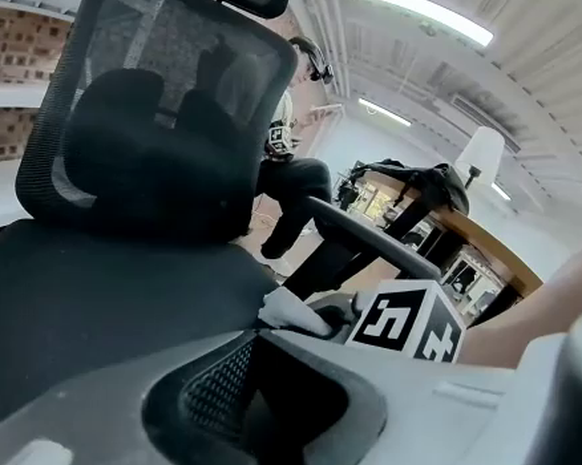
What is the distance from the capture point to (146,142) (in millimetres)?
275

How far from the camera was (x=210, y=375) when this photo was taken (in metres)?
0.07

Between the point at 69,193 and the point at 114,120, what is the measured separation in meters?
0.15

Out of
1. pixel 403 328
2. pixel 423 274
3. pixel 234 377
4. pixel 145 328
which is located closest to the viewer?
pixel 234 377

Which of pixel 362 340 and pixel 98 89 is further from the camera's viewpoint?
pixel 98 89

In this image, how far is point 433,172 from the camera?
0.36 m

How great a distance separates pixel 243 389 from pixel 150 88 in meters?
0.44

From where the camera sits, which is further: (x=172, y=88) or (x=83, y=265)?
(x=172, y=88)

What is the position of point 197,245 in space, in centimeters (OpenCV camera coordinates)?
(-19.7, 2.7, 39.3)

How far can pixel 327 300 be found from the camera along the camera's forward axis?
25.5cm

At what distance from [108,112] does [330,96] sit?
5.68m

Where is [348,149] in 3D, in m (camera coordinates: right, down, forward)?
(1.526, -2.114, 4.993)

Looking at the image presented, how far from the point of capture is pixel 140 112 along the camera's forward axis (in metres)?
0.25

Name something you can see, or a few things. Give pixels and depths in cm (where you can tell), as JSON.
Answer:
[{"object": "cloth", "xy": [291, 310], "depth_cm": 23.4}, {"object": "seat", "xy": [65, 312]}]

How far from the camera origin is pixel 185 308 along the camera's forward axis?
9.03 inches

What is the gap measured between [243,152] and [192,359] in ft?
1.35

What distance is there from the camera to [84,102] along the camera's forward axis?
18.1 centimetres

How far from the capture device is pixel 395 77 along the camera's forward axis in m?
3.05
